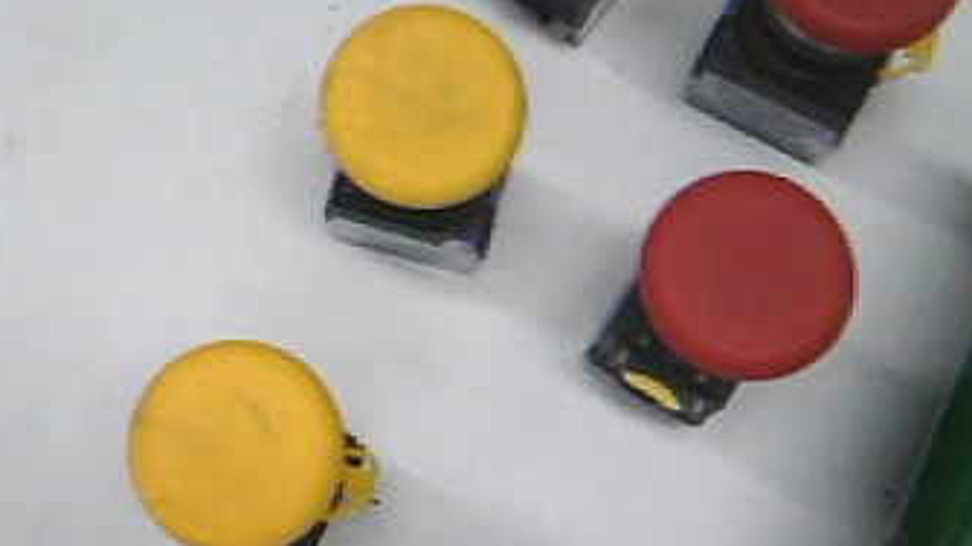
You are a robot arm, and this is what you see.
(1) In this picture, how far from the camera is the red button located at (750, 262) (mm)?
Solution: Approx. 253 mm
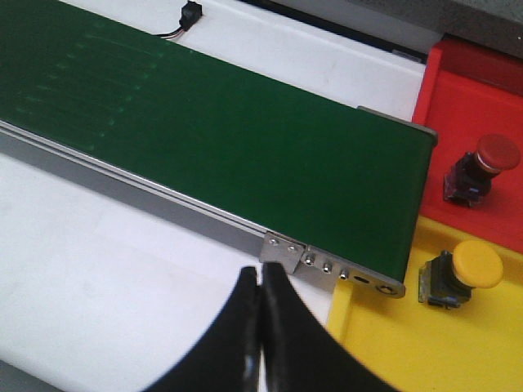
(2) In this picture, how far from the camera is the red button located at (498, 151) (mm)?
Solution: Approx. 361 mm
